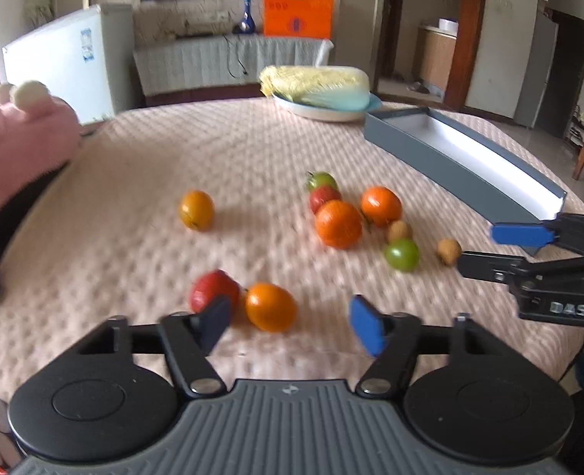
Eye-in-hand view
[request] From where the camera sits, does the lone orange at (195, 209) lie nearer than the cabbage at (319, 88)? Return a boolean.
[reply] True
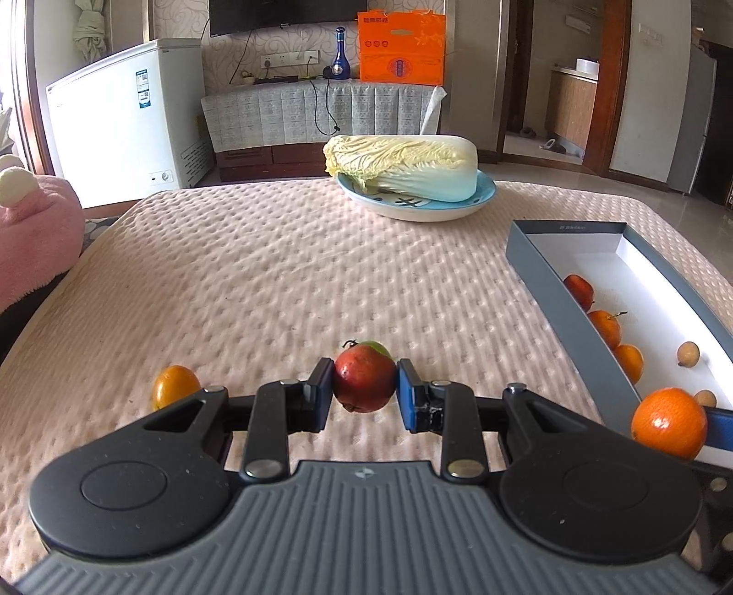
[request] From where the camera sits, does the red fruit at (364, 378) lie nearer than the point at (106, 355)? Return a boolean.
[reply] True
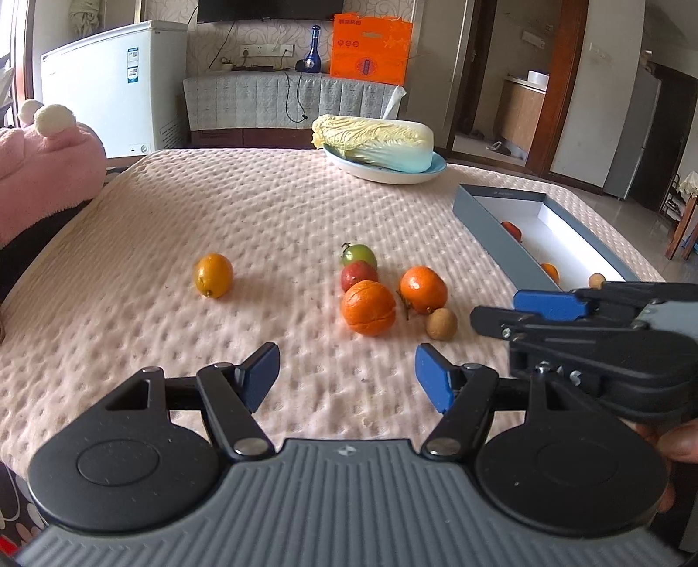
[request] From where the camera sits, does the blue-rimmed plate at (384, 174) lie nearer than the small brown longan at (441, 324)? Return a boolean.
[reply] False
